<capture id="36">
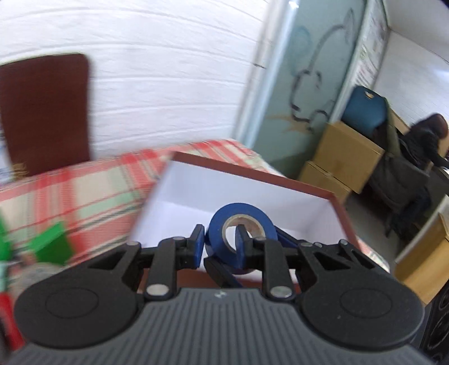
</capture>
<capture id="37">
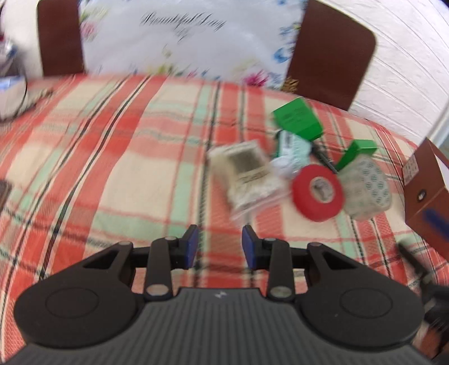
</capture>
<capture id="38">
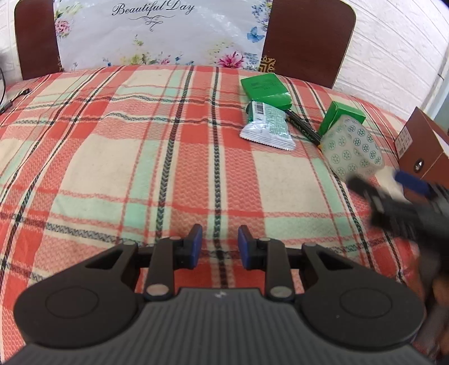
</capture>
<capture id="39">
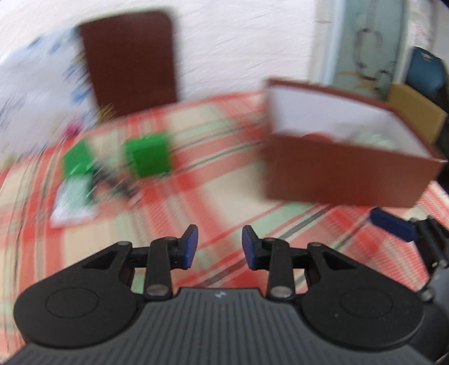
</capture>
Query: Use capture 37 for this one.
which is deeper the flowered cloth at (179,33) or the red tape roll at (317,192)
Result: flowered cloth
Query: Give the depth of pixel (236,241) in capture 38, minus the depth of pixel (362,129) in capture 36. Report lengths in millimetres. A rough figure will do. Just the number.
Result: -956
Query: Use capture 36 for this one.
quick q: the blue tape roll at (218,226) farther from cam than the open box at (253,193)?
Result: no
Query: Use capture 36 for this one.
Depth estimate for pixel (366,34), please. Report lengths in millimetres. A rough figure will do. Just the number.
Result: 858
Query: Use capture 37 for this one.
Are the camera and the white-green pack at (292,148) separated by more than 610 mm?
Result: no
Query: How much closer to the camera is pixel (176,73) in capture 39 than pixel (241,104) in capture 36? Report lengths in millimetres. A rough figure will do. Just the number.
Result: 239
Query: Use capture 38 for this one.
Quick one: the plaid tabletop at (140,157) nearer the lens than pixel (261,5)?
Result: yes
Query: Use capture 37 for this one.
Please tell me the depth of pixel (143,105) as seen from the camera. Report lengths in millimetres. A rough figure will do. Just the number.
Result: 302
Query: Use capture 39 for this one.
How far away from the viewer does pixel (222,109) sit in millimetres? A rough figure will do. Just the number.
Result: 409
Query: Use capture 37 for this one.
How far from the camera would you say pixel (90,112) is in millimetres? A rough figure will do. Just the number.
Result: 278
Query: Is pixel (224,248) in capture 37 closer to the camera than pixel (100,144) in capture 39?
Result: yes
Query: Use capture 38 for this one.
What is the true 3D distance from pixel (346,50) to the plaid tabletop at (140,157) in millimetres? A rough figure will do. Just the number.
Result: 491
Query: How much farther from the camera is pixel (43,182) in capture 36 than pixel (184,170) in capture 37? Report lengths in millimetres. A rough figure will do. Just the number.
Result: 54
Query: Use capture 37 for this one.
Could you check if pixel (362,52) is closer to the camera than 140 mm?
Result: no
